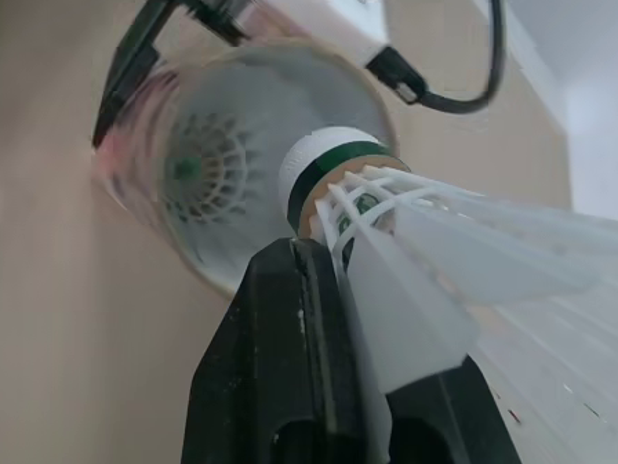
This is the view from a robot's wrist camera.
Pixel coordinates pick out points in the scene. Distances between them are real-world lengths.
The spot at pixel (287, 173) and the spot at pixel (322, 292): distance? Approximately 2.1 in
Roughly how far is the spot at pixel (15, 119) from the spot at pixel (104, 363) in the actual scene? Approximately 4.4 in
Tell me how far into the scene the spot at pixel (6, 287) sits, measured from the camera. Approximately 8.0 in
